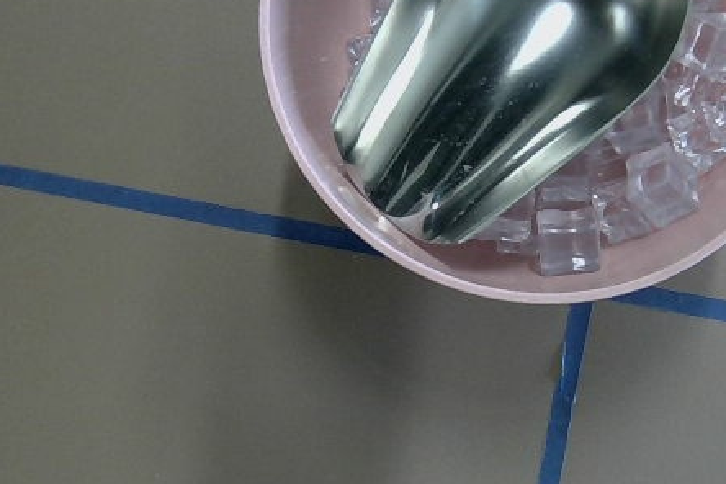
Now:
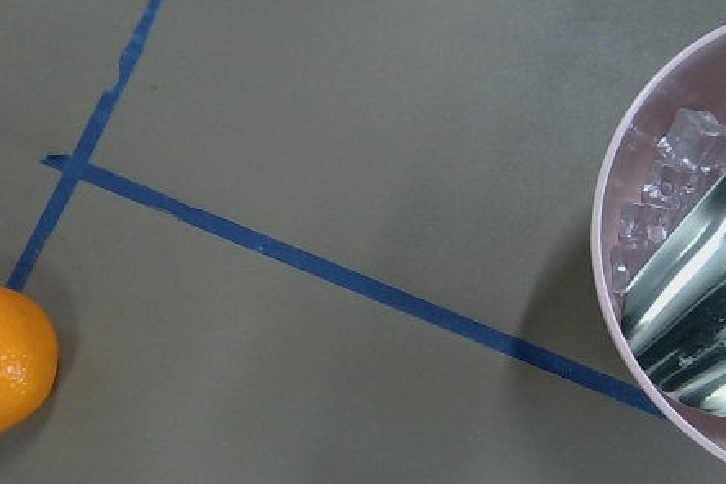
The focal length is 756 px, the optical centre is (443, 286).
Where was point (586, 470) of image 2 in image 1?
[377, 339]
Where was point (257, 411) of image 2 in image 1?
[15, 349]
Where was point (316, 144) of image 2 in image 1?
[22, 49]
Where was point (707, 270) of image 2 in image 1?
[420, 86]
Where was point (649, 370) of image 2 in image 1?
[389, 209]
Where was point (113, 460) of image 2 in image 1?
out of view
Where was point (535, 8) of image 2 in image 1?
out of view
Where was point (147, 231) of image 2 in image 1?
out of view
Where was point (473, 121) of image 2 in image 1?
out of view
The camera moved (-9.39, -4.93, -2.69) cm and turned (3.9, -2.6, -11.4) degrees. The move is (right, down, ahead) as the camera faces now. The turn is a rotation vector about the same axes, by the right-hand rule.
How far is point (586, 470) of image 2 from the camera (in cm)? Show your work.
Same point in image 1: (377, 339)
Lens distortion: small
With the camera's turn undone = (377, 339) rotated by (-3.9, 2.6, 11.4) degrees = (397, 380)
Parallax in x = 397 - 586 = -189 px
Pixels from centre = 397 - 443 = -46 px
Depth = (focal length · move right - pixels from centre · move ahead) / parallax = (756 · (-9.39) - (-46) · (-2.69)) / (-189) = (-7098.84 - 123.74) / (-189) = -7222.58 / (-189) = 38.2 cm
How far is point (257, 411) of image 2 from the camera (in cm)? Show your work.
Same point in image 1: (15, 349)
Lens distortion: small
With the camera's turn undone = (15, 349) rotated by (-3.9, 2.6, 11.4) degrees = (48, 318)
Parallax in x = 48 - 257 = -209 px
Pixels from centre = 48 - 443 = -395 px
Depth = (focal length · move right - pixels from centre · move ahead) / parallax = (756 · (-9.39) - (-395) · (-2.69)) / (-209) = (-7098.84 - 1062.55) / (-209) = -8161.39 / (-209) = 39.0 cm
